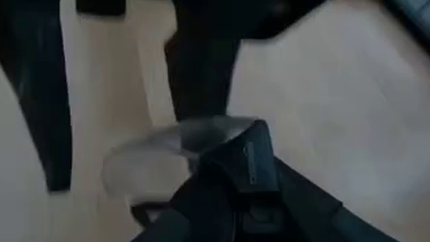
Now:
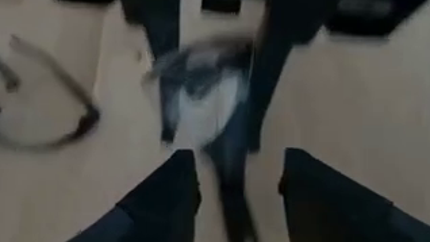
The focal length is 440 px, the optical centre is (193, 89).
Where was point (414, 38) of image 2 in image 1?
[286, 108]
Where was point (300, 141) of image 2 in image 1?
hidden
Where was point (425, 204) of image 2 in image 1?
out of view
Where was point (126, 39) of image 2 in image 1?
out of view
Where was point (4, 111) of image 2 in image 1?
out of view
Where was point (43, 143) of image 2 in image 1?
out of view
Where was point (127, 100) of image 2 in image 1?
out of view
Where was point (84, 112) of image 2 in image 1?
out of view
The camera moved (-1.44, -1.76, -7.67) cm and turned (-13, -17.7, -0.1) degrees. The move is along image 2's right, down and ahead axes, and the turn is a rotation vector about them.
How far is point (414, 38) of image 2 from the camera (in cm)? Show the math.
Same point in image 1: (286, 108)
Lens distortion: small
Without the rotation = (286, 108) rotated by (13, 17.7, 0.1) degrees = (447, 3)
Disparity in y = 3 - 38 = -35 px
Pixels from centre = 3 - 89 = -86 px
Depth = (focal length * move down - pixels from centre * move ahead) / disparity = (440 * (-1.76) - (-86) * (-7.67)) / (-35) = (-774.4 - 659.62) / (-35) = -1434.02 / (-35) = 41.0 cm
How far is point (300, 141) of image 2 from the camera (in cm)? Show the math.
Same point in image 1: hidden, so can't triangulate
Estimated depth ~ 35.2 cm
